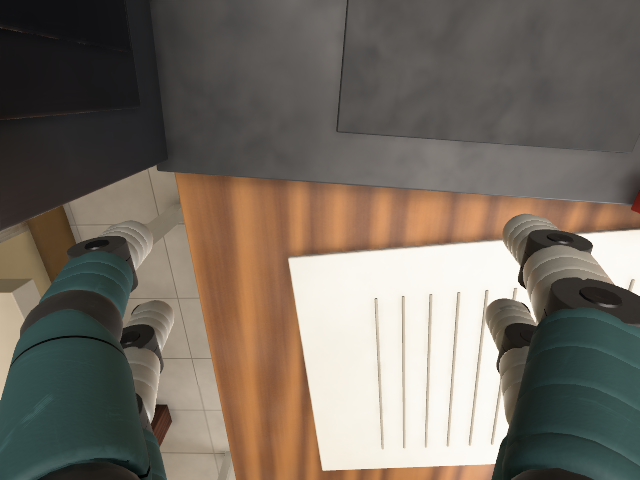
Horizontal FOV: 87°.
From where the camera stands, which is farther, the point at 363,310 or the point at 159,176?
the point at 159,176

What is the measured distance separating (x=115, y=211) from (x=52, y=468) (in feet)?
4.205

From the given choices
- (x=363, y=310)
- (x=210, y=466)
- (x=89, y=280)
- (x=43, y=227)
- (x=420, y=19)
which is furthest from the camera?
(x=210, y=466)

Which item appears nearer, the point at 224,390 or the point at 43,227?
the point at 224,390

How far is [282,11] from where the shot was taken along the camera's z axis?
220 millimetres

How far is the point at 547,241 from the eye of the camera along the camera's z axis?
99 mm

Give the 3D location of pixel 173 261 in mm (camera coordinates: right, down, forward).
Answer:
(-527, 77, 1205)

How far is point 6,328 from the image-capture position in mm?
506

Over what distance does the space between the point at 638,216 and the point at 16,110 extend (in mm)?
423

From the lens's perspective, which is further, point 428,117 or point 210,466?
point 210,466

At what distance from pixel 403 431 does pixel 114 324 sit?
40.6 cm

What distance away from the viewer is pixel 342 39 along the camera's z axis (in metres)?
0.226

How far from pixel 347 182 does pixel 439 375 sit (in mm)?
239

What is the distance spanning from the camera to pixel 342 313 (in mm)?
331

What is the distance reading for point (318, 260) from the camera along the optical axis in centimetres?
30.8

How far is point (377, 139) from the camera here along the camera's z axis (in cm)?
25.2

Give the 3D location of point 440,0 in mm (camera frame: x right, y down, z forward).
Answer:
(77, -152, 213)

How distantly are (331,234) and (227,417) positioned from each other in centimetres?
27.1

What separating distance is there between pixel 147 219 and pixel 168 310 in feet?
3.719

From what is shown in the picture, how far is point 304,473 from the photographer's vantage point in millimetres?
445

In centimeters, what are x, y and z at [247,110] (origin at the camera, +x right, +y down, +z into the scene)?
(-5.3, -9.5, 24.6)

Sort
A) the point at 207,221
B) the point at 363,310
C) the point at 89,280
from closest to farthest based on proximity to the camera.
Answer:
the point at 89,280, the point at 207,221, the point at 363,310

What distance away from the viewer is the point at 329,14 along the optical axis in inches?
8.67
